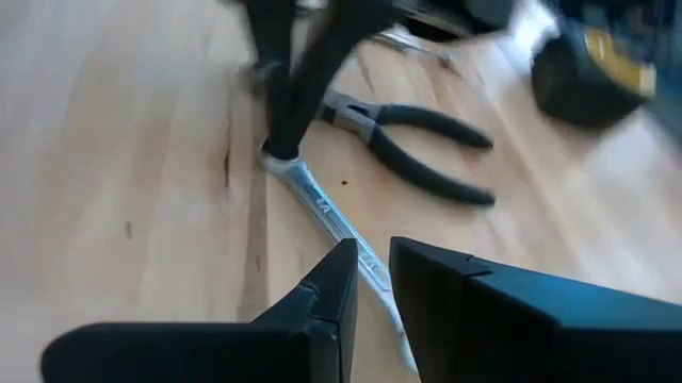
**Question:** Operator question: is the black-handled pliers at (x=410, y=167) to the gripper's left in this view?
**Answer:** no

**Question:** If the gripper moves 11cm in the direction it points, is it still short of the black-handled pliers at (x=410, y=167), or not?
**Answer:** no

